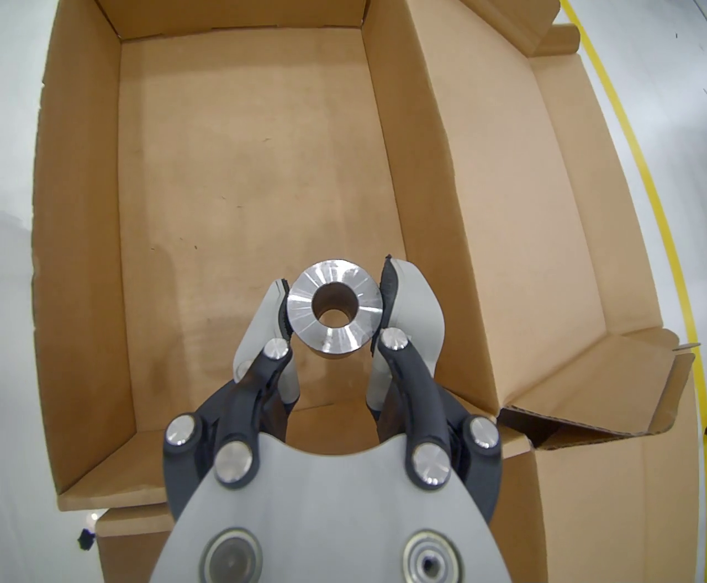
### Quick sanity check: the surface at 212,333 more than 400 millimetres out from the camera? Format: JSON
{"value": false}

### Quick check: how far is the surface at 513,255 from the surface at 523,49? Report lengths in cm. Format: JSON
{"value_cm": 26.3}

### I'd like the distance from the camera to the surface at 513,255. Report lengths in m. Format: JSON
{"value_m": 0.156}

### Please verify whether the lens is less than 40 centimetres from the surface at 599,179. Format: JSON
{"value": true}

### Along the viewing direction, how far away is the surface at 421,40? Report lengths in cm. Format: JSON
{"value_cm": 15.4}

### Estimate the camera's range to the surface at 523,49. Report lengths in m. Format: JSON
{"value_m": 0.253}

